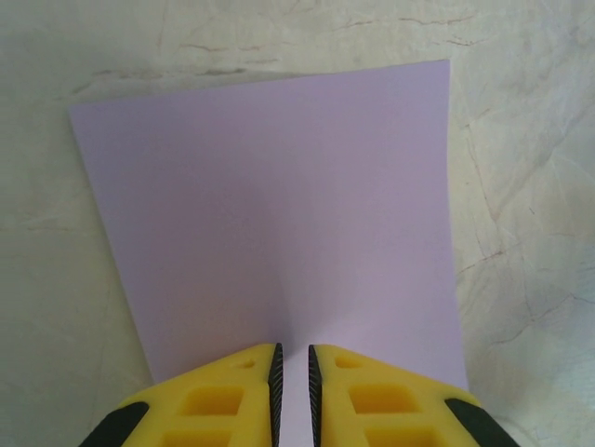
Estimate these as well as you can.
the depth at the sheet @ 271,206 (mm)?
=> Looking through the camera, the sheet @ 271,206 is about 87 millimeters away.
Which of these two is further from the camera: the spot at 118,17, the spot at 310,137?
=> Comparing the spot at 118,17 with the spot at 310,137, the object at greater depth is the spot at 310,137.
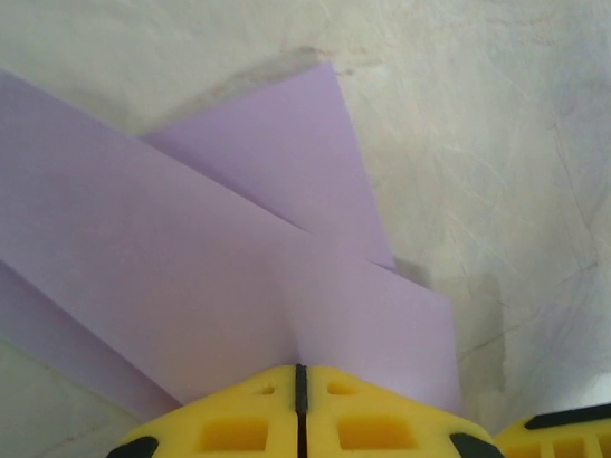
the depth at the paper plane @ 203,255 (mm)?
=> Looking through the camera, the paper plane @ 203,255 is about 79 millimeters away.
